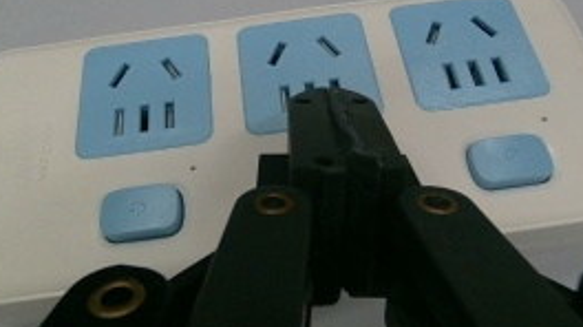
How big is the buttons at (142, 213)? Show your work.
Real size ≈ 1.8 cm
Edge pixels: (101, 219), (182, 208)
Size in pixels = √((182 - 101)² + (219 - 208)²) = 82 px
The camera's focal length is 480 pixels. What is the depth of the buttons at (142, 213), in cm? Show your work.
Distance = focal length · real size / size in pixels = 480 · 1.8 / 82 = 10.5 cm
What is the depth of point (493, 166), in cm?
10.7
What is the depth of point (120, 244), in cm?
10.5
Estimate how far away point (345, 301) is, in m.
0.119
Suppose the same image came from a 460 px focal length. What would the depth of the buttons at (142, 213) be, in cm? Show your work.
Distance = focal length · real size / size in pixels = 460 · 1.8 / 82 = 10.1 cm
